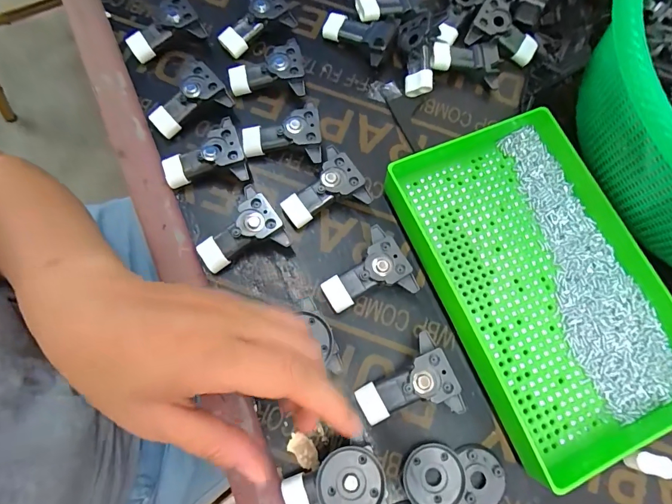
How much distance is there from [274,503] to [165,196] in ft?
0.77

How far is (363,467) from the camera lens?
24.6cm

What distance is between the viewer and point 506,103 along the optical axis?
0.37m

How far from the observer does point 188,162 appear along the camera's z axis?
1.007ft

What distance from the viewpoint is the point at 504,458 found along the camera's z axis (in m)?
0.28

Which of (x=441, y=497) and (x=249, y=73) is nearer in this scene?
(x=441, y=497)

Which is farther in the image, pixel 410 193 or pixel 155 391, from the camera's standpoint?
pixel 410 193

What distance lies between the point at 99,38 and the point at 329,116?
0.734ft

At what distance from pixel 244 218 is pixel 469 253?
6.97 inches

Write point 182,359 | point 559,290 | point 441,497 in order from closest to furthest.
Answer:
point 182,359 < point 441,497 < point 559,290

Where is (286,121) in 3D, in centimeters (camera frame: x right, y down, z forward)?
(-4.1, -10.8, 31.6)

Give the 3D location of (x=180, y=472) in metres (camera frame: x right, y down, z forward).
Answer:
(-0.157, 0.222, 0.388)

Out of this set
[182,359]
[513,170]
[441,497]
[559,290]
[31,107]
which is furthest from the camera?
[31,107]

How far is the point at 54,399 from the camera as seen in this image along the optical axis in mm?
252

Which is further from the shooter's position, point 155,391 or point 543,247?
point 543,247

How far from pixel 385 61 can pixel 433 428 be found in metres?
0.32

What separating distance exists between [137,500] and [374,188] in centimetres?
35.6

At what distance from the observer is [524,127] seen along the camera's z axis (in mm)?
326

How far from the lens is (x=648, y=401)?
0.28 m

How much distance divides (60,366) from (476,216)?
0.29 m

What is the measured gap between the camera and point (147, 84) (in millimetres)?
344

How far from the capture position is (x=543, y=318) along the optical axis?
292mm

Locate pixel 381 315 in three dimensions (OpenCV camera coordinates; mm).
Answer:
(36, 50, 299)
